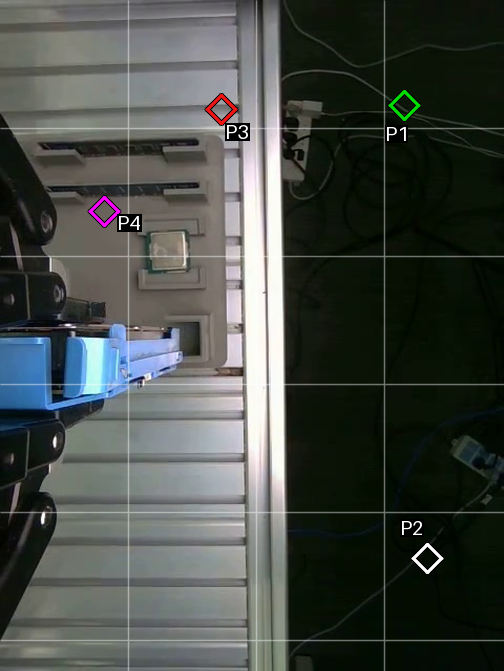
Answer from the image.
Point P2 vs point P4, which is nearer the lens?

It's point P4.

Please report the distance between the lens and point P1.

Roughly 120 centimeters.

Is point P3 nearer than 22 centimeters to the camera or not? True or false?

false

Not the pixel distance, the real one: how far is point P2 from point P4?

That's roughly 134 centimeters.

